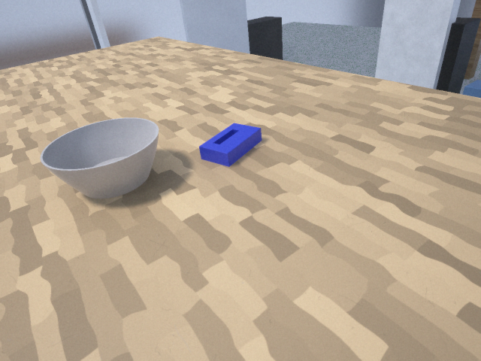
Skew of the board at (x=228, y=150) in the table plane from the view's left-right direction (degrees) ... 56 degrees
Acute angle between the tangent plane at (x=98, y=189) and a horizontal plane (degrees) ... 63 degrees
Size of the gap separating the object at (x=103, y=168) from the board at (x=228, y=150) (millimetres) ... 42 mm
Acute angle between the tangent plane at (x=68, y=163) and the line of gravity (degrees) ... 26 degrees
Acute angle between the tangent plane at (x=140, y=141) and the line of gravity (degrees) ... 26 degrees
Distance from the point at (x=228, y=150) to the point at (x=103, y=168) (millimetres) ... 115 mm
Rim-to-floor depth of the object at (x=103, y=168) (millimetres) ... 37 mm
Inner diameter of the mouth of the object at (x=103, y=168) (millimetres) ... 101 mm
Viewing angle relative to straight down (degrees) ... 57 degrees
